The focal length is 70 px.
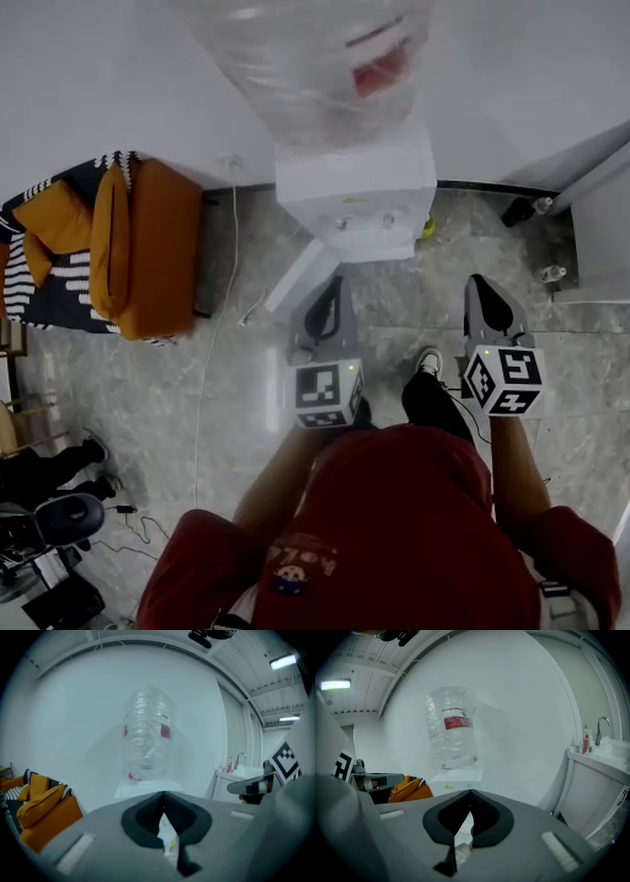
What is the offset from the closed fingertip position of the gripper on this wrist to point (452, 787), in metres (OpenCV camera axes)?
(-0.080, 0.103, 0.222)

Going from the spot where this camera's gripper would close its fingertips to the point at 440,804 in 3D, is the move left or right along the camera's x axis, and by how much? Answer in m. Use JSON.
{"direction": "left", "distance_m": 0.024}

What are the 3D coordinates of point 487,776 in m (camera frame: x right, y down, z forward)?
(0.146, 0.189, 0.621)

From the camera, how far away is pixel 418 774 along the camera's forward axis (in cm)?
102.3

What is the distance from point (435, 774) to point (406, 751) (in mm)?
707

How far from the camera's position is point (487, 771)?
613 millimetres

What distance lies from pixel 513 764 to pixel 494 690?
1.901 ft

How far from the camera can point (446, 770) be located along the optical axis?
1.382 ft

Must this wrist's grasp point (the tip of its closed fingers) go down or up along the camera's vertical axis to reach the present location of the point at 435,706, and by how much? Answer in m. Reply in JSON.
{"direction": "up", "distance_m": 0.296}

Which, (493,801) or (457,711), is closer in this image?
(493,801)

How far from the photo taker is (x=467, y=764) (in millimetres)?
401

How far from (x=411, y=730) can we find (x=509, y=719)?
1.178 meters

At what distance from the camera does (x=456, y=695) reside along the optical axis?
1.044 ft

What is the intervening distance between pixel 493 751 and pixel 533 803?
0.675 metres

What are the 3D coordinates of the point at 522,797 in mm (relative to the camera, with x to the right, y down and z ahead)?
(477, 404, 563)

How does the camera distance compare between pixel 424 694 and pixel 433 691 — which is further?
pixel 424 694

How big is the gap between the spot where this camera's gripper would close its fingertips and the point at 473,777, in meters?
0.219

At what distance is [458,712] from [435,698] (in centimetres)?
16.1

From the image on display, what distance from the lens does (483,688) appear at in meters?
0.465

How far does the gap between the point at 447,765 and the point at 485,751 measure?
312 millimetres

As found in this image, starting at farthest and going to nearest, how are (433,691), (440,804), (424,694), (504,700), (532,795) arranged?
(424,694), (532,795), (504,700), (433,691), (440,804)

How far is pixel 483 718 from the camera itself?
1.721ft

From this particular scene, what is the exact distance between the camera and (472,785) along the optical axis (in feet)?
0.986

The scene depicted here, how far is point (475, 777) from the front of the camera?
1.039ft

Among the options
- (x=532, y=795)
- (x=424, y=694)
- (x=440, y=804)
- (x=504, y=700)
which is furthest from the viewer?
(x=424, y=694)

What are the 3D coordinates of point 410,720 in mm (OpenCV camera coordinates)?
(-852, -474, 823)

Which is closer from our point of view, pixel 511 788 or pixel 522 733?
pixel 522 733
